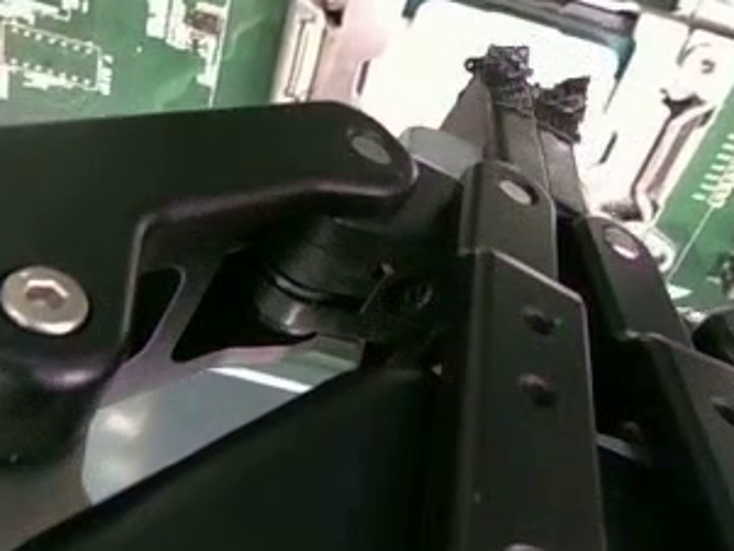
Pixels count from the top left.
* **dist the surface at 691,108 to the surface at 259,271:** 10.7 cm
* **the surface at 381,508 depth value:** 7.5 cm
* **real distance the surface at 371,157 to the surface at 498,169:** 2.1 cm
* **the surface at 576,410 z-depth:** 8.2 cm
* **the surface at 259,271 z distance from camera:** 10.9 cm
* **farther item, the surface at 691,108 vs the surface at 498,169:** The surface at 691,108
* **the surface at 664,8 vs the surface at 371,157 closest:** The surface at 371,157
